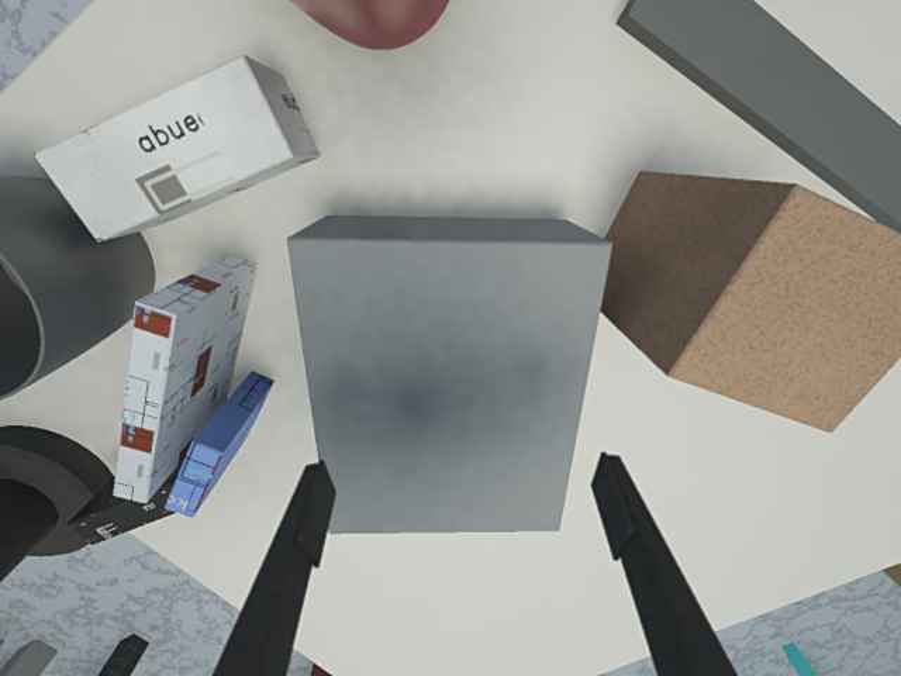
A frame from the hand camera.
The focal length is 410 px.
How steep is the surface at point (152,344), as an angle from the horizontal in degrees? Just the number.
0
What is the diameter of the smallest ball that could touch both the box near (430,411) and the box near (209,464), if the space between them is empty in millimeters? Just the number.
39
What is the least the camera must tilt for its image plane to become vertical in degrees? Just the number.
66
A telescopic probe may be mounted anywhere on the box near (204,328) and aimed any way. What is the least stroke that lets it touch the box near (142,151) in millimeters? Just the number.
24
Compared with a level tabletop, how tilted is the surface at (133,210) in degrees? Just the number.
0
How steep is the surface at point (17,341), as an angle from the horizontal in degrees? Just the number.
86
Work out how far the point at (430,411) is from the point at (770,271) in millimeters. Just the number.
127
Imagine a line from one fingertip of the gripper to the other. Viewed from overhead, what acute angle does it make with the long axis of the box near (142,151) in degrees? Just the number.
18
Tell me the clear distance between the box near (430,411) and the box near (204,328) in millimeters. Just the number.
37
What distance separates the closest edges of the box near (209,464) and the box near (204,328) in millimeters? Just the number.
5
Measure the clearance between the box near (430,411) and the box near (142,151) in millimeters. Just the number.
24
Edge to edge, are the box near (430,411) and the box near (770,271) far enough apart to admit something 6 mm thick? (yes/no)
Yes.
